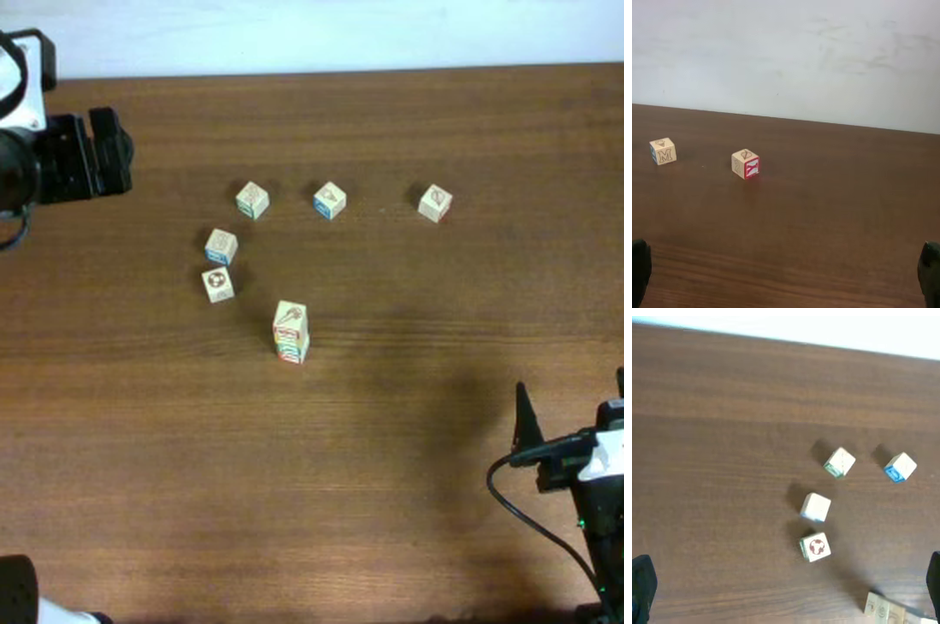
gripper lateral delta to the red-marked block at (816, 546): 31 mm right
the red-marked block at (816, 546) forward separation from the gripper tips along the tool axis: 215 mm
